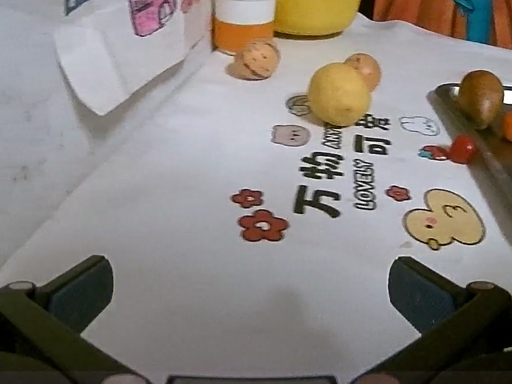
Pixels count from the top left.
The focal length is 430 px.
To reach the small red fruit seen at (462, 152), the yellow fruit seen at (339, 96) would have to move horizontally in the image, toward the right.
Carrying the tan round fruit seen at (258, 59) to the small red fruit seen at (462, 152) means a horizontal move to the right in the frame.
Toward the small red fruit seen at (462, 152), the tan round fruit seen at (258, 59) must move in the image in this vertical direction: down.
